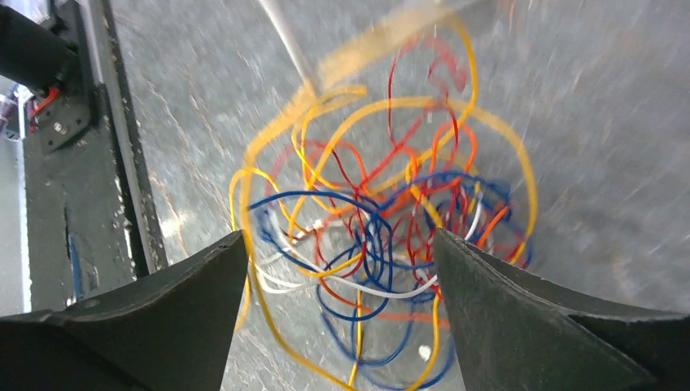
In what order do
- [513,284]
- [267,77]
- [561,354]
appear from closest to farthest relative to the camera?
[561,354] < [513,284] < [267,77]

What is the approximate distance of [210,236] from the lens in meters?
0.260

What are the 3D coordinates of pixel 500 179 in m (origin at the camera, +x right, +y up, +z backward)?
(0.087, 0.009, -0.195)

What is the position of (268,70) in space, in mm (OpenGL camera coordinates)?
(-60, 100, -280)

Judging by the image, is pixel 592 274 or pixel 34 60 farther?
pixel 34 60

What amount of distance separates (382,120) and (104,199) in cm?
25.7

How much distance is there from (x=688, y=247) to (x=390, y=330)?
0.146 meters

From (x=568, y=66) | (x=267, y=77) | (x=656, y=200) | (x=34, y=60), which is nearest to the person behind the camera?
(x=656, y=200)

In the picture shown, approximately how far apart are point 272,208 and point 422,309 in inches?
4.71

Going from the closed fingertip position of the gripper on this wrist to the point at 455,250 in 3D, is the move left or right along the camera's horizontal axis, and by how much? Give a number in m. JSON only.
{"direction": "right", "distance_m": 0.040}

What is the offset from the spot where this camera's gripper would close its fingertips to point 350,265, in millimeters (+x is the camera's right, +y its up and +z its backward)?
(6, -25, -65)

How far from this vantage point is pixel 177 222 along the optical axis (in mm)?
275

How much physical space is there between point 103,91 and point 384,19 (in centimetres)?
29.5

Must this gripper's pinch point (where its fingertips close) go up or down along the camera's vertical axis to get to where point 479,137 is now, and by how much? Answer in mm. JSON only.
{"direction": "up", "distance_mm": 52}

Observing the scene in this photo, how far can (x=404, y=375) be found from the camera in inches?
7.41

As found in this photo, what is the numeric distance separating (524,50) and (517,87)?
0.081ft

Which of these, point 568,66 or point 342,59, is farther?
point 342,59

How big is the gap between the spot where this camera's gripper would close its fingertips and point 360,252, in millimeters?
68

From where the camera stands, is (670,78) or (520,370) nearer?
(520,370)

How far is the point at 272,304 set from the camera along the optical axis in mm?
228

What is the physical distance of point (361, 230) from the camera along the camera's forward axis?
0.217 m

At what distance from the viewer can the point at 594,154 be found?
0.181 metres

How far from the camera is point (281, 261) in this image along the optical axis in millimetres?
233

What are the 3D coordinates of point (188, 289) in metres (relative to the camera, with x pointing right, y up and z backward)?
(-0.041, -0.025, -0.093)

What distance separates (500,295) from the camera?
0.285 ft

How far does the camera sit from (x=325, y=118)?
24.8cm

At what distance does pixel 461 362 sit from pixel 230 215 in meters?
0.191
